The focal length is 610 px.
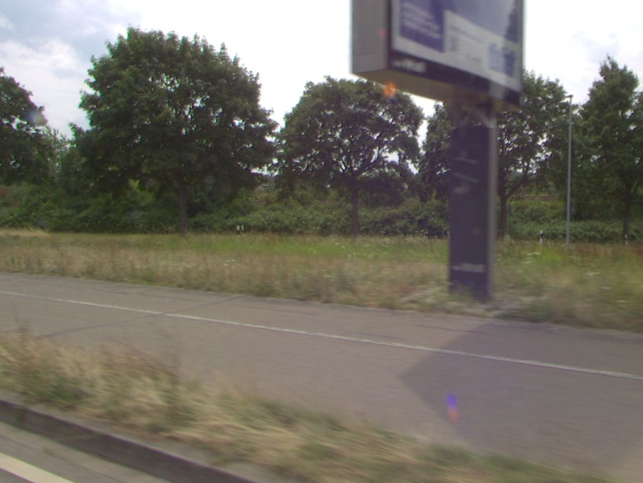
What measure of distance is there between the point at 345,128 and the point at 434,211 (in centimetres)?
3406

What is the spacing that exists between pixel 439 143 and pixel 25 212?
51.8 m

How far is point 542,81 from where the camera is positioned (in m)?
40.6

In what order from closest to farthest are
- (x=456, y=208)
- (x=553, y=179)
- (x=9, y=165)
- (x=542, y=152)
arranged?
(x=456, y=208) → (x=9, y=165) → (x=542, y=152) → (x=553, y=179)

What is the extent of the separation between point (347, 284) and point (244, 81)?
3024 centimetres

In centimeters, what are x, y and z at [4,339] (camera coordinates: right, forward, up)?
(-314, 673, -93)

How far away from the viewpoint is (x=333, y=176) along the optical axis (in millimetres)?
39633

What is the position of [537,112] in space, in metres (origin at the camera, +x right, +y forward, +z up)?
(14.74, 39.60, 8.41)

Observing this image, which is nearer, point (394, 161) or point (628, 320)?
point (628, 320)

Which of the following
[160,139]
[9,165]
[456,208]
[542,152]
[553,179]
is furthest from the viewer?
[553,179]

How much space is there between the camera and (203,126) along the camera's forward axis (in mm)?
35752

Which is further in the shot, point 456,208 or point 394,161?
point 394,161

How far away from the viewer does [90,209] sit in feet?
235

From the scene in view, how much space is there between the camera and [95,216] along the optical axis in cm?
7136

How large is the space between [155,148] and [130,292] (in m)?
27.9

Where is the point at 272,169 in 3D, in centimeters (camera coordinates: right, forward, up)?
(-309, 4034, 450)

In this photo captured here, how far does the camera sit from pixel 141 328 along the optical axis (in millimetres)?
7290

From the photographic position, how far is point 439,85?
6.77 metres

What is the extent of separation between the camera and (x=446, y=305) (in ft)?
24.2

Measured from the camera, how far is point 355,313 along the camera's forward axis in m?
7.51

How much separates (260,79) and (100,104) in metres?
9.20

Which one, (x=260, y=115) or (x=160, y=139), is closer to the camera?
(x=160, y=139)

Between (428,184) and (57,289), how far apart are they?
35613 millimetres
